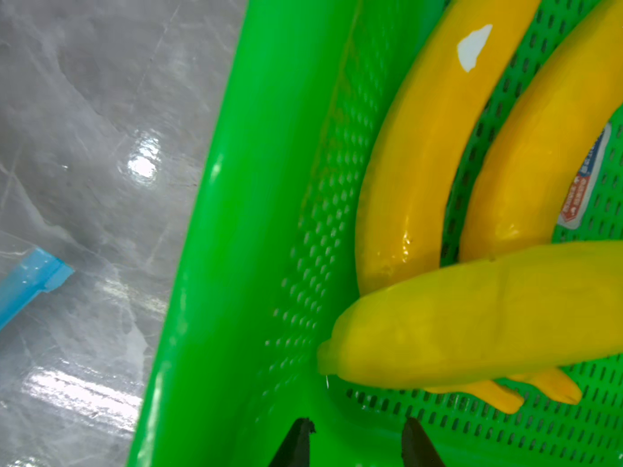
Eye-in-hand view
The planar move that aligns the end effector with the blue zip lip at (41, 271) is 15 cm to the left and 2 cm up.
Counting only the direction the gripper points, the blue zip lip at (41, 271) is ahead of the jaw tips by 6 cm.
